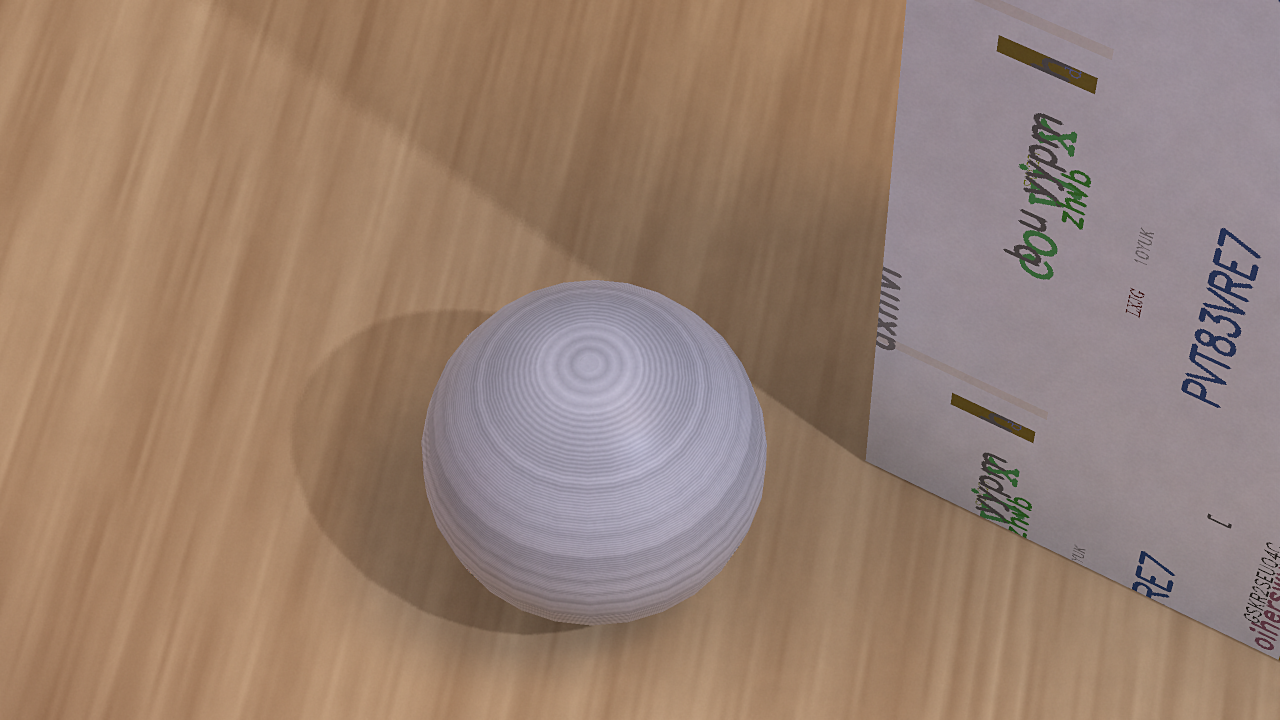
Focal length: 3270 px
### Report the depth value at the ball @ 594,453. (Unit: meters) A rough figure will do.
0.51 meters.

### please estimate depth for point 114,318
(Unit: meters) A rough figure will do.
0.59 meters.

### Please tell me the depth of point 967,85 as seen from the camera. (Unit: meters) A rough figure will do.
0.47 meters.

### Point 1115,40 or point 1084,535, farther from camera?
Point 1084,535.

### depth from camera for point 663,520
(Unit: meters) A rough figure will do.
0.51 meters.

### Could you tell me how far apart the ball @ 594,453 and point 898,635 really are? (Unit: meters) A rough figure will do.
0.07 meters.

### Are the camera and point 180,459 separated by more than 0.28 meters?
Yes.

